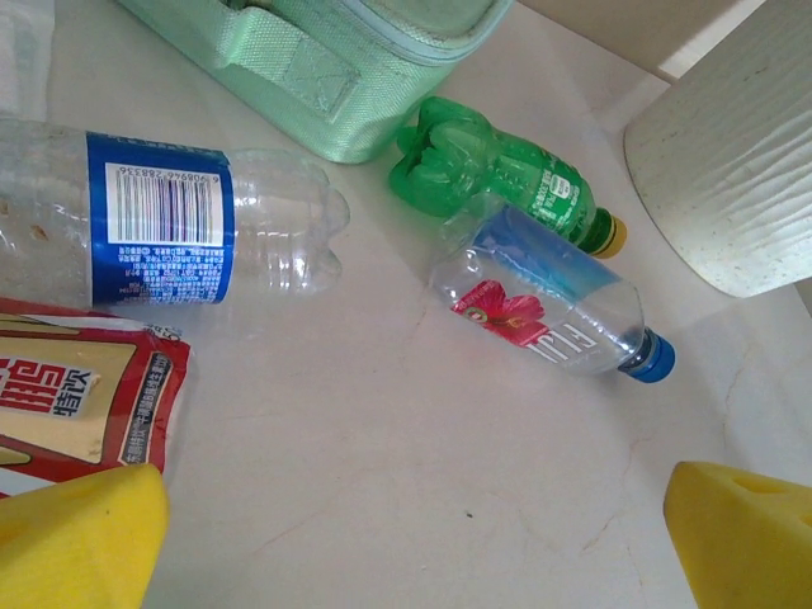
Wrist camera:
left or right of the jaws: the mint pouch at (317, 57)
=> left
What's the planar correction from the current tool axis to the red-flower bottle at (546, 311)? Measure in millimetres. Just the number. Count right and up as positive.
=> (69, -42)
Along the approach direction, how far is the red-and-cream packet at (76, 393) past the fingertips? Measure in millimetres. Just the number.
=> 30
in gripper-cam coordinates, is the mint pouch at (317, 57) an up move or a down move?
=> up
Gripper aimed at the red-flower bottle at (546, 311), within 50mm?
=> no
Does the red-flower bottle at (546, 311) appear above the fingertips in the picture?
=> yes
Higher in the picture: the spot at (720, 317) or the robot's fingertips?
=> the spot at (720, 317)
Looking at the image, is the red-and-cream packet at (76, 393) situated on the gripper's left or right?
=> left
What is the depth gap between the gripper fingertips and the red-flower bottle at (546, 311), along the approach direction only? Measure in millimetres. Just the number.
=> 160
